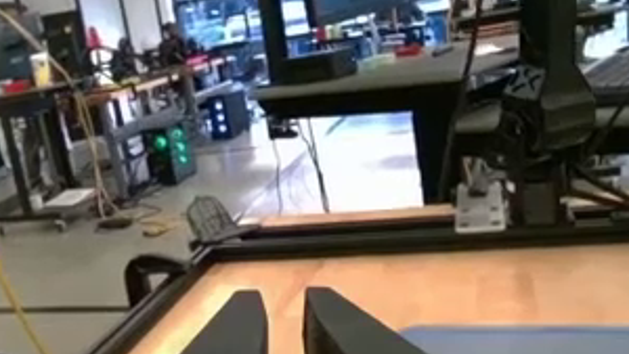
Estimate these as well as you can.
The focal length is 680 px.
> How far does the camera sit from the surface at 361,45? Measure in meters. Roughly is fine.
1.4
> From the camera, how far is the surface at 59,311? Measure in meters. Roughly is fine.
2.9
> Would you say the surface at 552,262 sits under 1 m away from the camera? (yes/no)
yes
